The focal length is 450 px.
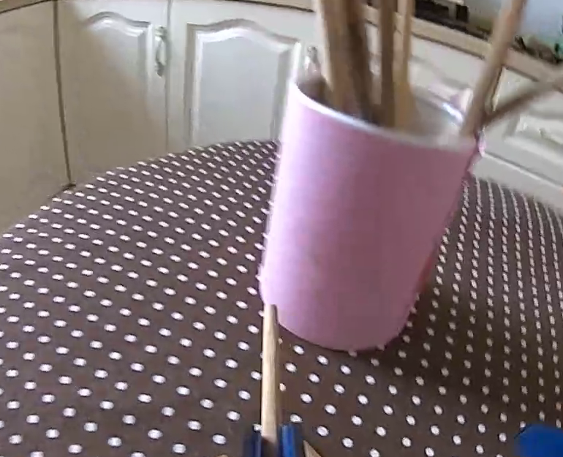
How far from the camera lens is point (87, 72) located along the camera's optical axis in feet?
4.04

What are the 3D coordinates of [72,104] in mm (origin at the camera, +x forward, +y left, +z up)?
(1308, 657, 429)

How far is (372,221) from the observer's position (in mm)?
167

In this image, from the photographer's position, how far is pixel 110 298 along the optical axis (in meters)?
0.21

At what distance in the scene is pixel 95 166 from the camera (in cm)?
142.0

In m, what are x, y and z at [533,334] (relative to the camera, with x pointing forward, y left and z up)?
(0.237, -0.153, -0.056)

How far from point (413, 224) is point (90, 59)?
1312 millimetres

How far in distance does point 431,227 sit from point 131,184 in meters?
0.21

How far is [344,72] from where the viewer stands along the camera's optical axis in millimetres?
196

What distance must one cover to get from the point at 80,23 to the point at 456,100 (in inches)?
40.76

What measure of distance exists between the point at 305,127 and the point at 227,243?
0.379 ft

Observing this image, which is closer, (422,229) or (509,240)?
(422,229)

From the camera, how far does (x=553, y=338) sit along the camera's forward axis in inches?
9.30

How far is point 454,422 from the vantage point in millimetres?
179

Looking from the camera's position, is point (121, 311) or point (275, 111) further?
point (275, 111)

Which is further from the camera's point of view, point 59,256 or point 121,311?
point 59,256

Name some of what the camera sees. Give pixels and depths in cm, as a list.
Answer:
- dotted desk (58, 363): 17.6 cm
- pink holder (358, 232): 17.1 cm

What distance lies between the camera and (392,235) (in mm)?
170
